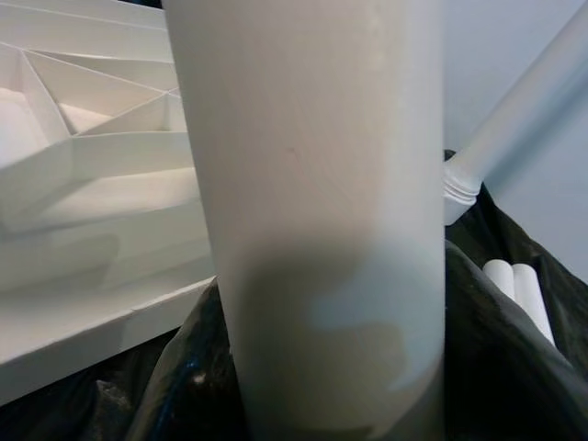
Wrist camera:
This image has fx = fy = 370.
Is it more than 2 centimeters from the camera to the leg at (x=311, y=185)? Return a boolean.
true
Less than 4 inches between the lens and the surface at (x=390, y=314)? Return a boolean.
true
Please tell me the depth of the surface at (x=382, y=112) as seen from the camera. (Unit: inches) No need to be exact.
approximately 2 inches
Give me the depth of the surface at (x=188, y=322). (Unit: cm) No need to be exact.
approximately 7 centimeters
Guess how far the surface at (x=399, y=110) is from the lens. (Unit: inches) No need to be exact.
approximately 2 inches
